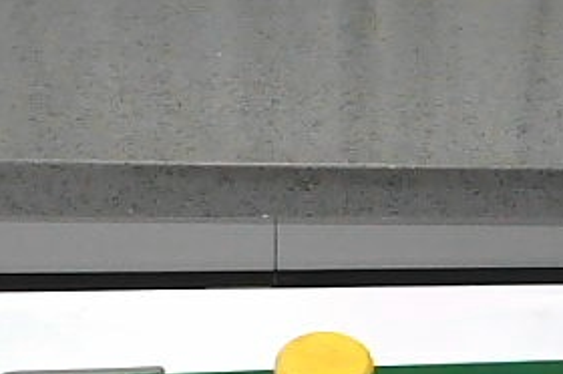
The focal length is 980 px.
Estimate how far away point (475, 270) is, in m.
0.694
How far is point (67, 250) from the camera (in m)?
0.642
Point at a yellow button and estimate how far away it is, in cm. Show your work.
Pixel: (326, 366)
Endpoints: (276, 366), (372, 366)
Apparent span = 372 − 276 = 96 px
True span ≈ 3.8 cm
Distance from the camera = focal length × true span ÷ apparent span = 980 × 3.8 ÷ 96 = 38.8 cm
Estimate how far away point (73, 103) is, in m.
0.672
